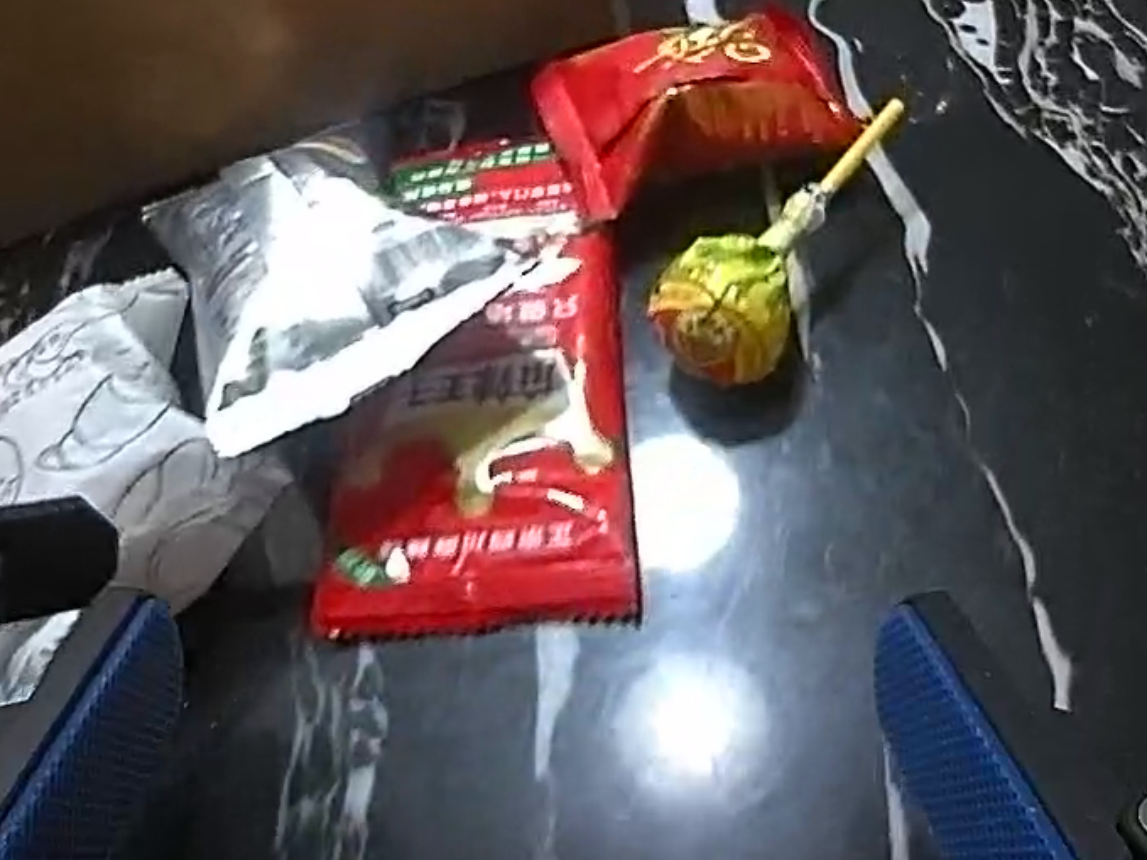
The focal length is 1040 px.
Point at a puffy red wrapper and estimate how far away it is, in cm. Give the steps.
Position in the image: (684, 110)
Endpoints: (552, 149), (828, 64)
Apparent size = sqrt((828 - 552)^2 + (149 - 64)^2) = 289 px
Real size: about 6.8 cm
Distance from the camera = focal length * real size / apparent size = 1040 * 6.8 / 289 = 24.5 cm
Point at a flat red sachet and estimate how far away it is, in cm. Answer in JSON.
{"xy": [499, 445], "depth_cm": 19.9}
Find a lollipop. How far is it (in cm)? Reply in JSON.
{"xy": [728, 310], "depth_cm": 18.9}
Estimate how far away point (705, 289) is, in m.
0.19
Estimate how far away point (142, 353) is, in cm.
20.9
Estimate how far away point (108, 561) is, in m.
0.15
